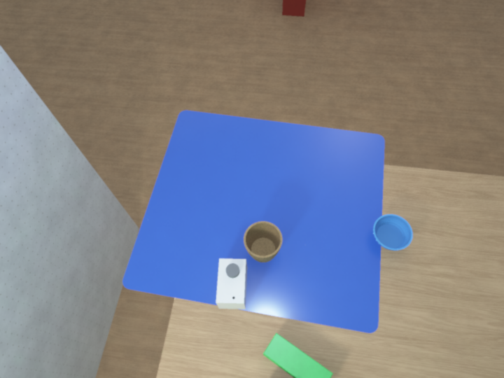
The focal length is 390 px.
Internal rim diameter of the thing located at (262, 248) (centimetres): 6.4
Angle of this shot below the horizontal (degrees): 62
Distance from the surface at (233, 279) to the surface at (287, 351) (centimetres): 15.0
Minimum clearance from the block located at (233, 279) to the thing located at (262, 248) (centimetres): 1.2
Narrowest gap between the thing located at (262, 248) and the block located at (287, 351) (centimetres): 12.7
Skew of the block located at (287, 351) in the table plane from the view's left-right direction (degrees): 35
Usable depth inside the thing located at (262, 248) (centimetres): 5.4
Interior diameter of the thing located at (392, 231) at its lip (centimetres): 6.8
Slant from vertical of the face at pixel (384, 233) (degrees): 90
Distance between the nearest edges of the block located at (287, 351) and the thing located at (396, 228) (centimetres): 24.3
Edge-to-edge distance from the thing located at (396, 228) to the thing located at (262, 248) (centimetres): 17.9
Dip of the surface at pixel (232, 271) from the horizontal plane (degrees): 1
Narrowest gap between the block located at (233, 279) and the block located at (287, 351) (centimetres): 7.1
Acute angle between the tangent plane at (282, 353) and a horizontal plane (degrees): 0
